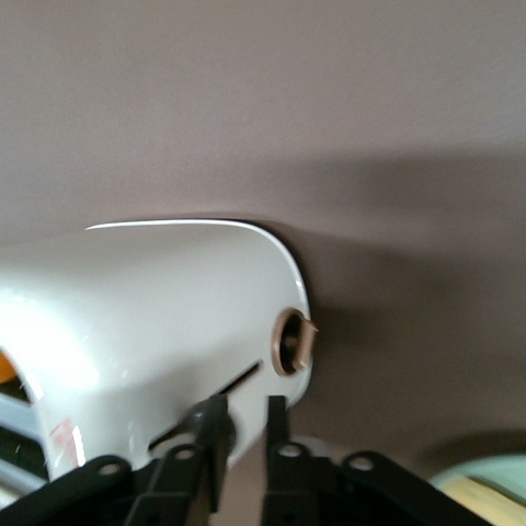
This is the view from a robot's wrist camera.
lateral correction for the round grey toaster button at (293, 342) (cm; positive means right)	1.9
remaining stroke from the fingertips to the round grey toaster button at (293, 342) (cm)	8.6
